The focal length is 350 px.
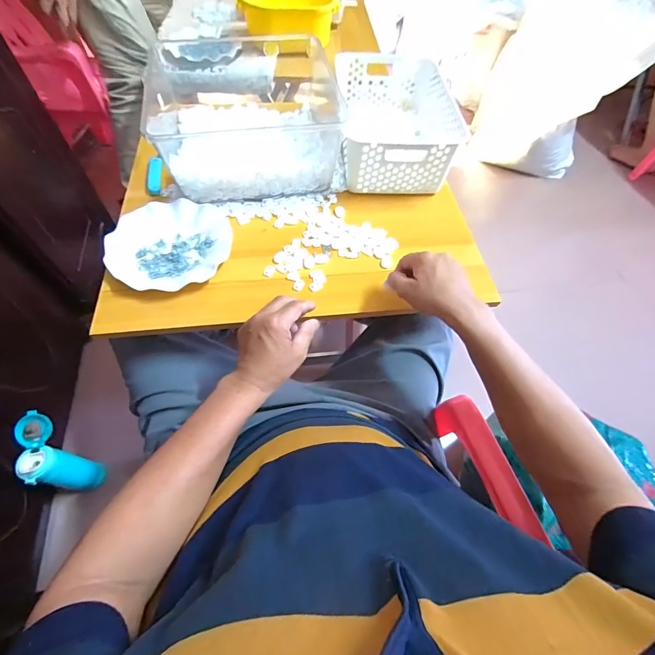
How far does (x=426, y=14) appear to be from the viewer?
1.732 m

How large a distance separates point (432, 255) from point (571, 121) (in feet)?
4.548

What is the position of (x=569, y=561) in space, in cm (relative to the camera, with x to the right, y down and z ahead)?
(15.5, 15.0, 22.4)

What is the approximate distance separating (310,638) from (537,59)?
199.1cm

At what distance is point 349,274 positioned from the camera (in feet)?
1.780

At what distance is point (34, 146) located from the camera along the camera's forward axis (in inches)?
33.30

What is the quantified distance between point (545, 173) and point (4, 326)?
6.220 ft

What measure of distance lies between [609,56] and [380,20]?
1.165 metres

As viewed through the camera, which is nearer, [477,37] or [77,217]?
[77,217]

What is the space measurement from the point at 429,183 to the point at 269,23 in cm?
62.7

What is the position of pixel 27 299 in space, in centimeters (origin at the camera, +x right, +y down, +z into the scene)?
(-68.9, -6.5, 80.1)

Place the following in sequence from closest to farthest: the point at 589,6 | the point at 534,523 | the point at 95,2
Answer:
the point at 534,523, the point at 95,2, the point at 589,6

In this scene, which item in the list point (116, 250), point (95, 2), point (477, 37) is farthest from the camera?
point (477, 37)

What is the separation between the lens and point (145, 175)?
25.15 inches

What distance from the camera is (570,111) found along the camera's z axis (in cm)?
133.7

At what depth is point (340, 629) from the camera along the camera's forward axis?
0.185m

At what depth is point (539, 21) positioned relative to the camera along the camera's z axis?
55.01 inches

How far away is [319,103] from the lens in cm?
72.6

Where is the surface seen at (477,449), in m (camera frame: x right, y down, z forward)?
(0.186, 0.151, 0.430)

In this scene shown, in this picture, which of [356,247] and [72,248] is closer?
[356,247]

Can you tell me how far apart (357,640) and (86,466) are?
80.9 centimetres

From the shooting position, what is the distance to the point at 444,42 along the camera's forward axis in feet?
5.609

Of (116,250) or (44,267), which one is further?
(44,267)
